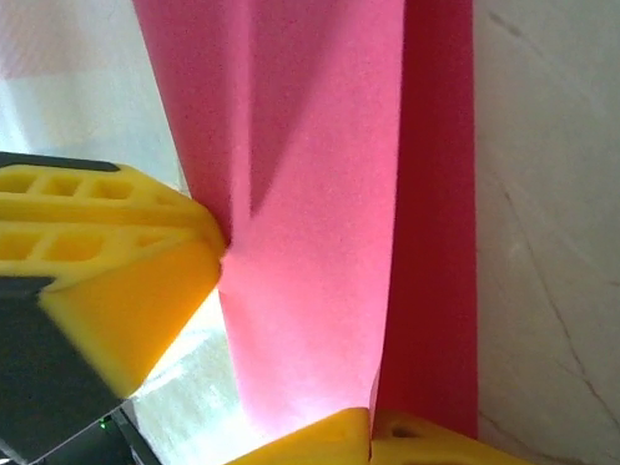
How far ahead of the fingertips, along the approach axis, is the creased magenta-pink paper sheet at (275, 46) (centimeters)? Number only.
2.8
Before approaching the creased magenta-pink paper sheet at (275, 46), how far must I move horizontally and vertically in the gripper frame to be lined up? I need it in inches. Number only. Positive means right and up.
(-0.7, 2.6)
